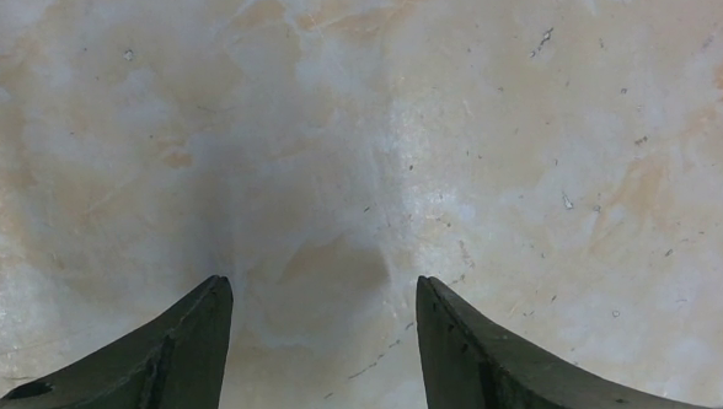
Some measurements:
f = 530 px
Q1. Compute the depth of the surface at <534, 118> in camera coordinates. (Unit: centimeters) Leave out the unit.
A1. 17

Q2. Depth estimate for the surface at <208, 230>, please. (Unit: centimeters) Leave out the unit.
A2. 15

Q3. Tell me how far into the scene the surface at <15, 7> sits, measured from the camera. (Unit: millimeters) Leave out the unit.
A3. 126

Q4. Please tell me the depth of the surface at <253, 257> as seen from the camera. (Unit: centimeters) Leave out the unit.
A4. 15

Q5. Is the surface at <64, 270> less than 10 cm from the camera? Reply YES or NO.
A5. NO.

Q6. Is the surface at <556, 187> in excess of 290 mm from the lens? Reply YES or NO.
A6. NO.

